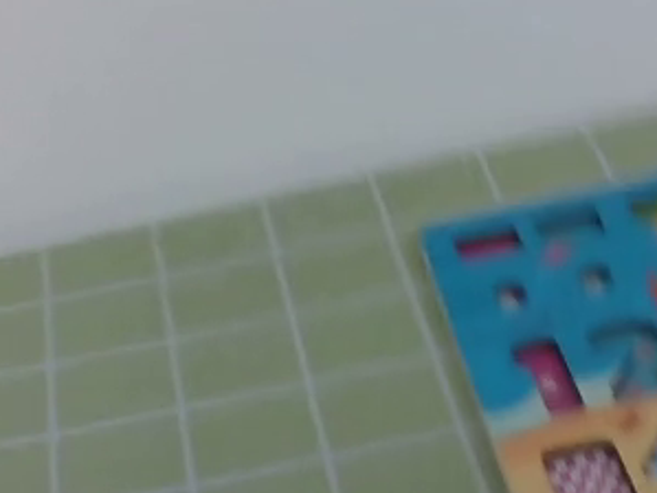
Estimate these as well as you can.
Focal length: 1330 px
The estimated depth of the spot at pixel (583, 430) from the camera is 46.5 centimetres.
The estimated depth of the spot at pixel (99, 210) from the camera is 60.7 centimetres.
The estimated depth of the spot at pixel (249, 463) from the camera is 48.2 centimetres.
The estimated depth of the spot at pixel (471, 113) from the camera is 61.2 centimetres.
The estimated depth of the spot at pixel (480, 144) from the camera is 62.1 centimetres.
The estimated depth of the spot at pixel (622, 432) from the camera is 46.2 centimetres.
